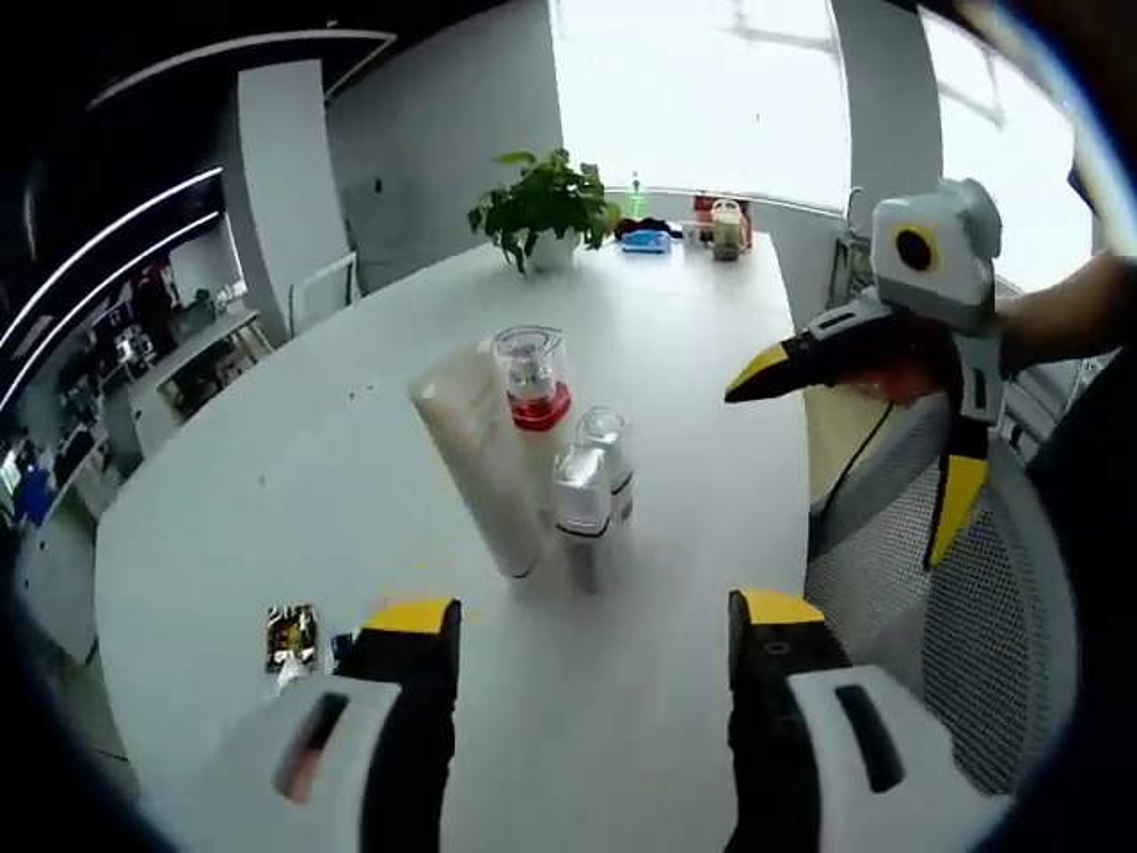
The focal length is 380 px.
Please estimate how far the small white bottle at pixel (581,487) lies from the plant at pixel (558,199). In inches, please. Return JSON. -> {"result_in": 32.3}
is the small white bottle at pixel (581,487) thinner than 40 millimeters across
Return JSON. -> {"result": true}
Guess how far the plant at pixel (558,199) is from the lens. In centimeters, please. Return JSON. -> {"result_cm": 77.4}
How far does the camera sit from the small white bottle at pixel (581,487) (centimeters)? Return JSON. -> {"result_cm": 18.1}
